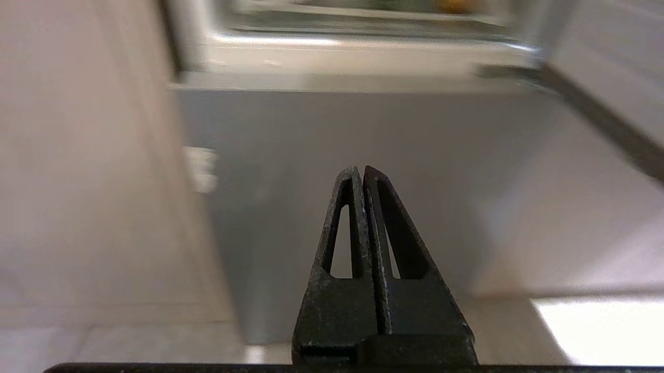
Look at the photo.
For this image, is the spot at [421, 69] less than 31 cm away from the camera?
No.

what is distance of the spot at [399, 18] to the camera
Give it in centimetres.
58.0 cm.

How far is the spot at [499, 57] from where the picture was taken? Give it in centimetres.
58.3 cm.

please estimate depth for the spot at [31, 41]
Give it in centimetres.
52.1 cm.

Need depth of the spot at [457, 86] from the camera. Give it in centimetres.
56.4 cm.

Guess how far the spot at [16, 39] is from the lens. Give it in centimetres.
51.7 cm.

